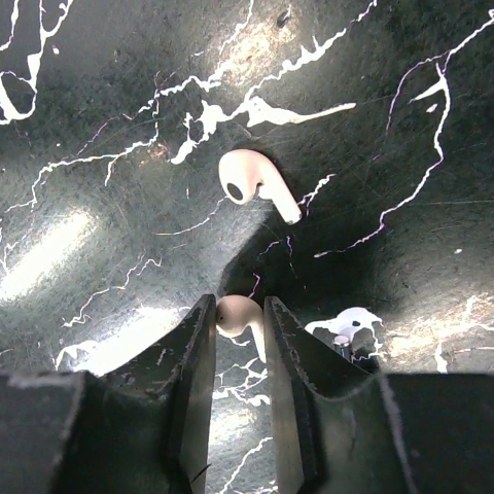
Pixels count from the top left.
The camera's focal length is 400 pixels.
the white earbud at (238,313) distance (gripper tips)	0.4 cm
